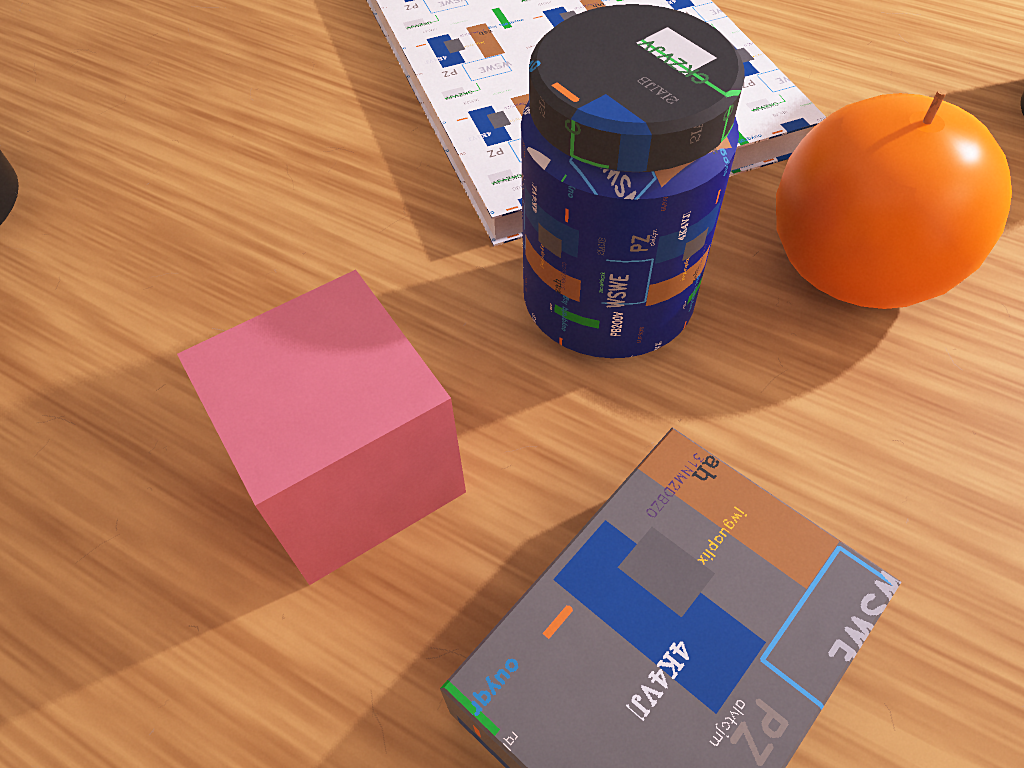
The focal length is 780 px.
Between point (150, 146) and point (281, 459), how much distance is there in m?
0.214

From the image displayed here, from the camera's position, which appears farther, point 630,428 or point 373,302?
point 630,428

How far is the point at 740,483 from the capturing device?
0.204m

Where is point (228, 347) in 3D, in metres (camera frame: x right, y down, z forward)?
(-0.074, -0.010, 0.204)

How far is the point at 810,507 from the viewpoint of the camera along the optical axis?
0.758 ft

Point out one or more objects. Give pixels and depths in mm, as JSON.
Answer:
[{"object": "jar", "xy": [624, 174], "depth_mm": 198}]

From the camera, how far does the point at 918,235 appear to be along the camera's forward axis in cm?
22.7

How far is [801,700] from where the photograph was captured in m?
0.174

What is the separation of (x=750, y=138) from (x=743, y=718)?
0.717 feet

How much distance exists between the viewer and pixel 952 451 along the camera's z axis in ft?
0.789

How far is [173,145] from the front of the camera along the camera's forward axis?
332mm

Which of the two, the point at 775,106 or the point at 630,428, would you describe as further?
the point at 775,106

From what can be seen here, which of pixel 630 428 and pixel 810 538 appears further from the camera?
pixel 630 428

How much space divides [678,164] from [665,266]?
3.5cm

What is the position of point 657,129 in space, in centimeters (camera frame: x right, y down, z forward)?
(3.5, -6.1, 18.5)

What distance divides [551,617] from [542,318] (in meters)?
0.106

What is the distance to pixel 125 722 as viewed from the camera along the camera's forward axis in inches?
7.93

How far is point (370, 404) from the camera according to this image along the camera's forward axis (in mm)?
193
